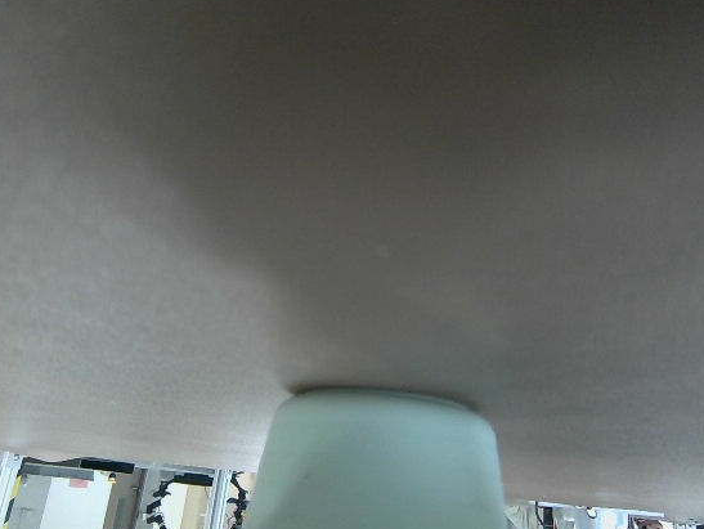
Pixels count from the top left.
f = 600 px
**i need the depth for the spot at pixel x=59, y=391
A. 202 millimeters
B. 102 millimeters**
A

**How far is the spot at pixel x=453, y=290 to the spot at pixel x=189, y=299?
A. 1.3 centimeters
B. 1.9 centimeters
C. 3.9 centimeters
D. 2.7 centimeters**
C

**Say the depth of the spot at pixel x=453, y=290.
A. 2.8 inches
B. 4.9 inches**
A

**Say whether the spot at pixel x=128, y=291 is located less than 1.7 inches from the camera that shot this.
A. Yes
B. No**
B

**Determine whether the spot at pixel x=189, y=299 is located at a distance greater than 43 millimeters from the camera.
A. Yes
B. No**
A

